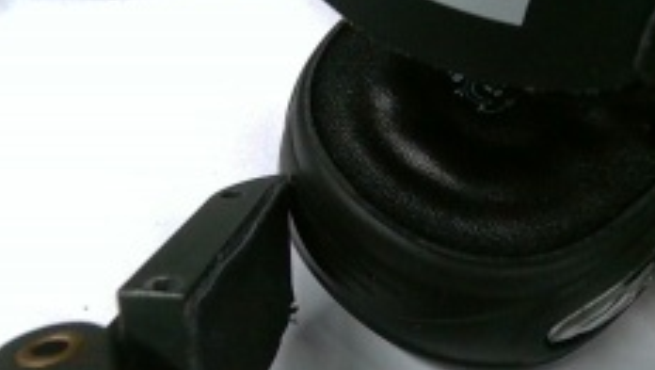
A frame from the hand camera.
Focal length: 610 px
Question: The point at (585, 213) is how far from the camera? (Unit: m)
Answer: Roughly 0.08 metres from the viewpoint.

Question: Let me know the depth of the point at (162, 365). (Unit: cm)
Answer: Roughly 7 centimetres from the viewpoint.

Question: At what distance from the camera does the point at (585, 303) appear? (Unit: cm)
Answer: Close to 8 centimetres.

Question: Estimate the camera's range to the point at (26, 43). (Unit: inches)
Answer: The camera is 6 inches from the point at (26, 43).

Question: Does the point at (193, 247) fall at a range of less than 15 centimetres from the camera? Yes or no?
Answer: Yes.

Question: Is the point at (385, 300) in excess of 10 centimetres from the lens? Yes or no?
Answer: No.

